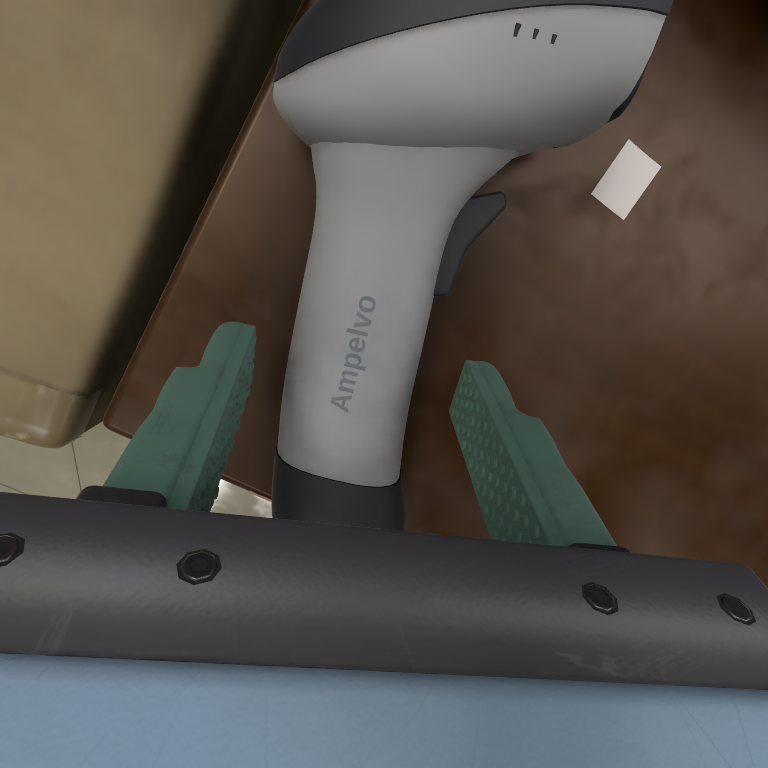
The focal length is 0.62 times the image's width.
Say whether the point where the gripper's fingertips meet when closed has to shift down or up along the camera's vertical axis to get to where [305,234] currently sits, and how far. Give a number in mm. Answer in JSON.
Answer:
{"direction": "up", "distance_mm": 47}

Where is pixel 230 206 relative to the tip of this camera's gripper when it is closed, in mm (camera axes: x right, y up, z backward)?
(-43, 55, -10)

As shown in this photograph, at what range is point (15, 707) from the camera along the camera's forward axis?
4.0 cm

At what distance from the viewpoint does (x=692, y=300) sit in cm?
19.2

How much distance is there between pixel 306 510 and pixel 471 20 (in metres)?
0.133

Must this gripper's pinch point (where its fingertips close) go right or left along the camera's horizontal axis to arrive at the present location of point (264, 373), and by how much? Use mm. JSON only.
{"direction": "left", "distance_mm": 35}

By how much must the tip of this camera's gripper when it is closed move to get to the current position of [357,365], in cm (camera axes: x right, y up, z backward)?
(0.0, 0.1, 1.2)

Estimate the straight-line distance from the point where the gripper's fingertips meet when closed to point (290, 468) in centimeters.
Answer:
3.7

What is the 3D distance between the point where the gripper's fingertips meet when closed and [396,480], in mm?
39

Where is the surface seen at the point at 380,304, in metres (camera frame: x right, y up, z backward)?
(-0.001, 0.022, -0.137)

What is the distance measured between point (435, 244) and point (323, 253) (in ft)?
0.101

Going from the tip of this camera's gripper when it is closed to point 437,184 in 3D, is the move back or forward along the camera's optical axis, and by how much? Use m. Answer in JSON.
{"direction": "back", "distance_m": 0.027}

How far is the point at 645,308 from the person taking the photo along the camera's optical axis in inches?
7.49

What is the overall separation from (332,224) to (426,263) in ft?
0.091

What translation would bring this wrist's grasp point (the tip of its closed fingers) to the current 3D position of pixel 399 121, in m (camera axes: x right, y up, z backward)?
(0.011, 0.057, 0.038)

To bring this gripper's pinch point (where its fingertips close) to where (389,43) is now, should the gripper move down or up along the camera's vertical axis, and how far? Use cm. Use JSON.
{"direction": "up", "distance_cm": 7.0}

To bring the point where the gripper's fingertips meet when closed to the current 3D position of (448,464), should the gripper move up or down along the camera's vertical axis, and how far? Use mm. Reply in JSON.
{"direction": "down", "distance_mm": 36}

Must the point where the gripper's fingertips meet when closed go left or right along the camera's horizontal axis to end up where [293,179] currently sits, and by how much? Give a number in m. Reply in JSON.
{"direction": "left", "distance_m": 0.022}

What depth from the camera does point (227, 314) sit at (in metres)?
0.171

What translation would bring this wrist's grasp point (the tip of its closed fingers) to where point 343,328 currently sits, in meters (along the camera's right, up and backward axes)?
(-0.004, 0.012, 0.014)
